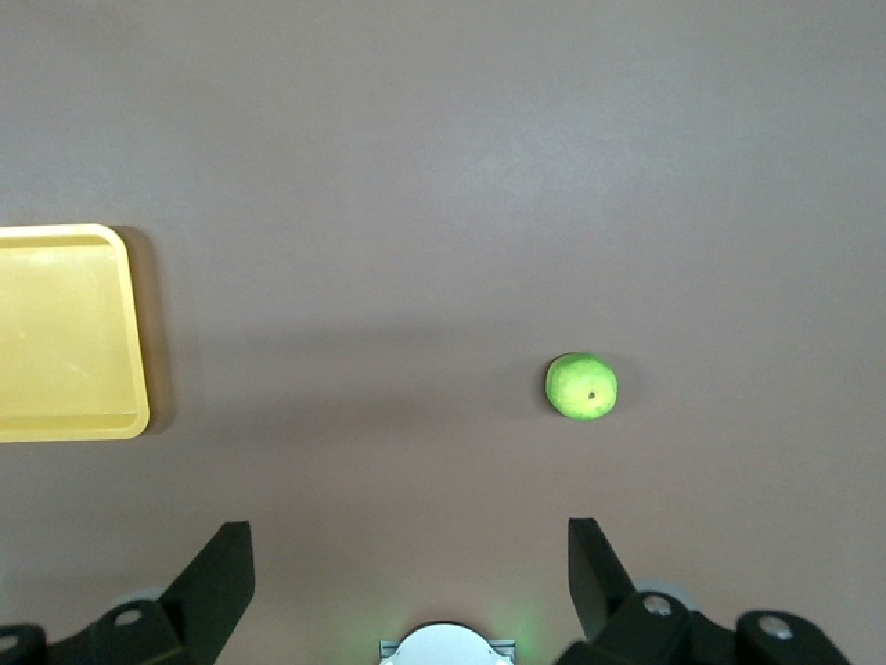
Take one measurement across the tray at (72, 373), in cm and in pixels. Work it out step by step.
Physical size: about 26.3 cm
Edge pixels: (69, 226), (75, 439)
Size in the image = sqrt((75 - 69)^2 + (439 - 226)^2) = 213 px
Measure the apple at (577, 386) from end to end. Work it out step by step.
Physical size: about 7.8 cm
Edge pixels: (546, 386), (616, 386)
Size in the image = 616 - 546 = 70 px
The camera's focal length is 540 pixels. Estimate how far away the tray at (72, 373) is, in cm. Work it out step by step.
Distance from the camera = focal length * physical size / size in the image = 540 * 26.3 / 213 = 66.7 cm
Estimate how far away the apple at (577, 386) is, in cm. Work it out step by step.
Distance from the camera = focal length * physical size / size in the image = 540 * 7.8 / 70 = 60.2 cm
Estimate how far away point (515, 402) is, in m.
0.667
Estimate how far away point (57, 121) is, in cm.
62.1
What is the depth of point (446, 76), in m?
0.596
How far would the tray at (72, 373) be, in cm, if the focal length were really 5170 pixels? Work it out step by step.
Distance from the camera = focal length * physical size / size in the image = 5170 * 26.3 / 213 = 638.4 cm
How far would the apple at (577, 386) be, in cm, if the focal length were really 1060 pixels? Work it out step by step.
Distance from the camera = focal length * physical size / size in the image = 1060 * 7.8 / 70 = 118.1 cm
